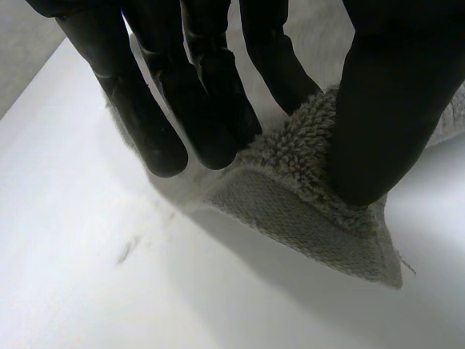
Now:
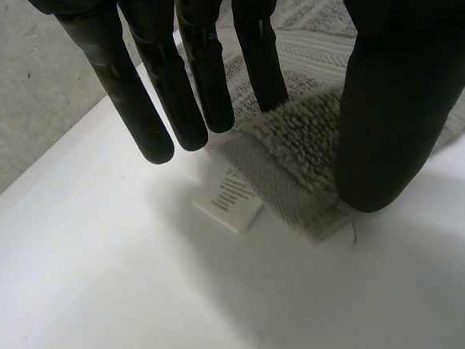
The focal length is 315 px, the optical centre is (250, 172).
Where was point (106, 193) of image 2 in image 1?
[83, 141]
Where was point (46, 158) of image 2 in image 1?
[20, 105]
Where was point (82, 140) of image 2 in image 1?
[52, 92]
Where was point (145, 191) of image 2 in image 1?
[107, 141]
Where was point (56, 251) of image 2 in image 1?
[59, 178]
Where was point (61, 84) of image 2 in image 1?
[17, 36]
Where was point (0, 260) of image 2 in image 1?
[19, 185]
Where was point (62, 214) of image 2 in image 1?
[55, 154]
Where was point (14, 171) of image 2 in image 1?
out of view
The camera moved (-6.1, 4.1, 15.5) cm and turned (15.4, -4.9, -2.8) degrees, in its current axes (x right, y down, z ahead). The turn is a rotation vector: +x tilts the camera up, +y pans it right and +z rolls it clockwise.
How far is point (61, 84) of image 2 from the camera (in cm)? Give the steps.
In image 1: (17, 36)
Lens distortion: small
With the camera's turn undone = (17, 36) rotated by (-15.4, 4.9, 2.8) degrees = (75, 123)
Shift in y = 123 - 84 = 39 px
Pixels from centre = 123 - 172 = -49 px
Depth = (focal length * move down - pixels from centre * move ahead) / shift = (315 * 4.1 - (-49) * 15.5) / 39 = (1291.5 - (-759.5)) / 39 = 2051 / 39 = 52.6 cm
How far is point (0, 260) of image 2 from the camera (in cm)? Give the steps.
In image 1: (19, 185)
Lens distortion: small
With the camera's turn undone = (19, 185) rotated by (-15.4, 4.9, 2.8) degrees = (47, 259)
Shift in x = 47 - 0 = 47 px
Pixels from centre = 47 - 250 = -203 px
Depth = (focal length * move right - pixels from centre * move ahead) / shift = (315 * (-6.1) - (-203) * 15.5) / 47 = (-1921.5 - (-3146.5)) / 47 = 1225 / 47 = 26.1 cm
